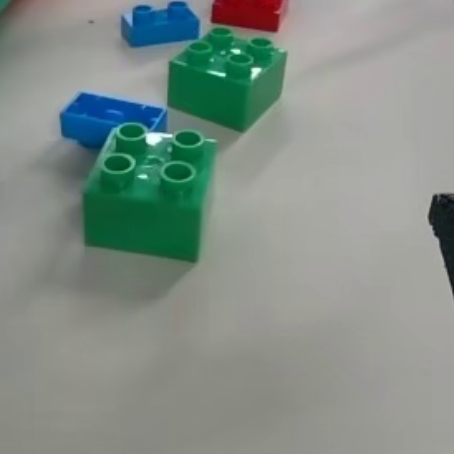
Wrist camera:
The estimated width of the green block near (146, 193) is 34 mm.
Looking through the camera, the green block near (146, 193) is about 178 mm away.
